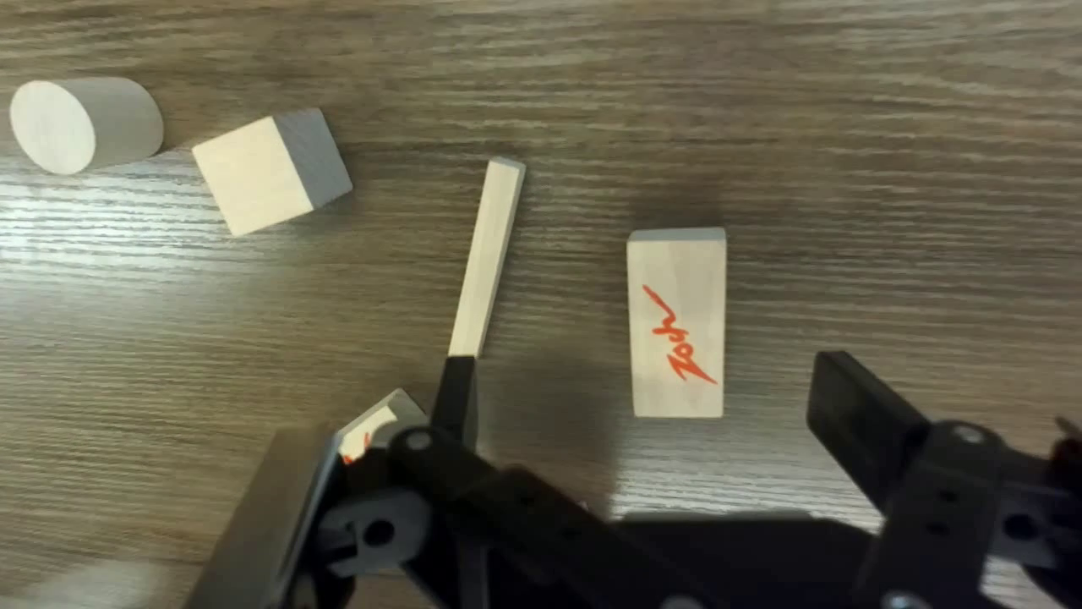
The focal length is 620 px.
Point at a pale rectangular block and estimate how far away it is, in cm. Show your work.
Position in the image: (674, 255)
Endpoints: (676, 229), (676, 416)
Span in the image = 416 − 229 = 187 px
Actual span ≈ 5.9 cm
Depth = focal length × actual span ÷ span in the image = 620 × 5.9 ÷ 187 = 19.6 cm
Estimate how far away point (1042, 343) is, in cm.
18.4
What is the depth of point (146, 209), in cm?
22.5
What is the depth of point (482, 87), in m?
0.188
